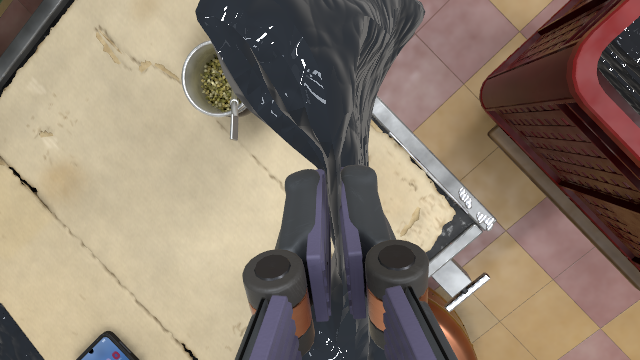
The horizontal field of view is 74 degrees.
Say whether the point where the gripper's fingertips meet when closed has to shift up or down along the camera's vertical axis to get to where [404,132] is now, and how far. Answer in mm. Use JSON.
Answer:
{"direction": "up", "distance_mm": 68}

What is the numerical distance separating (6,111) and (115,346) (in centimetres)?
34.6

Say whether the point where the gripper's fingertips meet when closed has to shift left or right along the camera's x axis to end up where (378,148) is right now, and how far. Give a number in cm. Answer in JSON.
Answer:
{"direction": "right", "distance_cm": 6.4}

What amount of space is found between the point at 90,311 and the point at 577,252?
124.4cm

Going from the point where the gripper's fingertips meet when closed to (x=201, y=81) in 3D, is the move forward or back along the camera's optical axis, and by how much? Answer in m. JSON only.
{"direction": "forward", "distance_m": 0.296}

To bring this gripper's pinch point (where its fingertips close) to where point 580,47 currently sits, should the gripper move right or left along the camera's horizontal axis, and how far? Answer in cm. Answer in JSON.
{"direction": "right", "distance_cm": 22.6}

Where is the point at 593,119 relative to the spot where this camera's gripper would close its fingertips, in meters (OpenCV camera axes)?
(0.248, -0.069, 0.256)

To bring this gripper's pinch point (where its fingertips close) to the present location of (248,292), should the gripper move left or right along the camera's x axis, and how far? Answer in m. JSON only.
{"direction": "left", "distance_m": 0.021}

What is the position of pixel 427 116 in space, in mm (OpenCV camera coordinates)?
(314, -185, 1239)

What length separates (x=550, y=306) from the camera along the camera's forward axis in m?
1.262

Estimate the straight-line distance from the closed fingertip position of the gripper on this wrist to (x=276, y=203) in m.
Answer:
0.396

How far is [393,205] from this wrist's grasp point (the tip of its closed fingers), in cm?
38.1

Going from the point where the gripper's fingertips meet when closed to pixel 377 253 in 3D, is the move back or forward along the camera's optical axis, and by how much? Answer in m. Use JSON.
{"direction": "back", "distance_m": 0.034}

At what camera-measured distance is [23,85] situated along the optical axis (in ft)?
1.820

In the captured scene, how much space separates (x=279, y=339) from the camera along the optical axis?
87mm

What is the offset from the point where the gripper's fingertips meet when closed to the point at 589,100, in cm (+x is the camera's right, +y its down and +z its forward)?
(23.6, -8.4, 24.3)

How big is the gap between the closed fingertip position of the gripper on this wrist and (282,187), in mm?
392

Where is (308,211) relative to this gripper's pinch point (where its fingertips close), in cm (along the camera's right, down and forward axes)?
(-0.8, -0.5, -1.6)

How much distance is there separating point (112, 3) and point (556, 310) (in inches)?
53.25

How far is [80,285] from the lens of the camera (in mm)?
583
